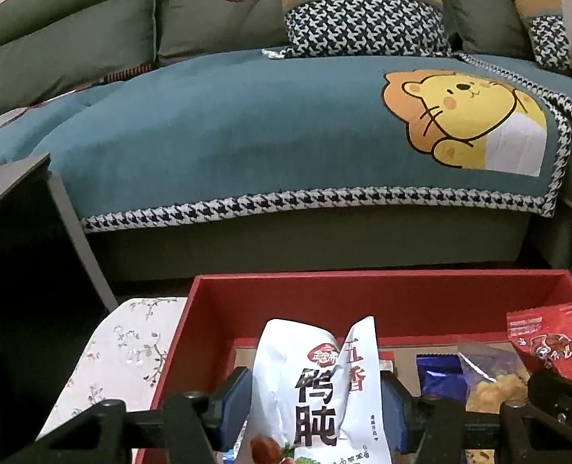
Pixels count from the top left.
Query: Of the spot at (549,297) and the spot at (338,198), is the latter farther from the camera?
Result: Yes
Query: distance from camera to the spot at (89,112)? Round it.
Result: About 53 centimetres.
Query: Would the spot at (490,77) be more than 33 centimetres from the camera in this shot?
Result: Yes
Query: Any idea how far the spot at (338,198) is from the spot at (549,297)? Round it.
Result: About 28 centimetres, straight-line.
